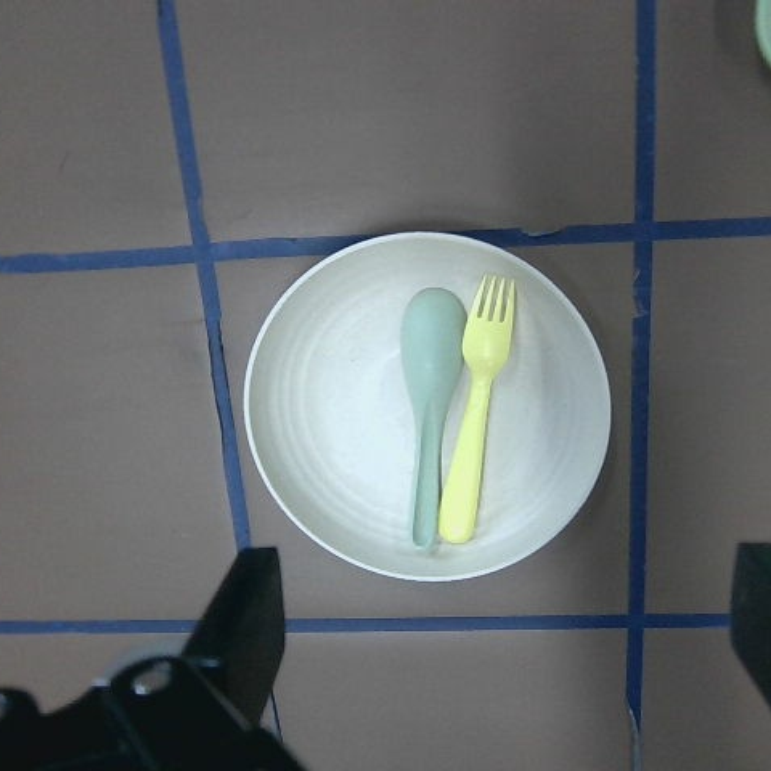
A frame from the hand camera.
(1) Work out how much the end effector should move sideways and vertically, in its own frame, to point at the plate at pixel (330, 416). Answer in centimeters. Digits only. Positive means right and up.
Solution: (-8.8, -3.8)
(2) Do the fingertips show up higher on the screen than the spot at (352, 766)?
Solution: yes
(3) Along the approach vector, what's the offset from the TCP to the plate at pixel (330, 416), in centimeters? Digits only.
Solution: 27.4
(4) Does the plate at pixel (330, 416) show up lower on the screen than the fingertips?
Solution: no
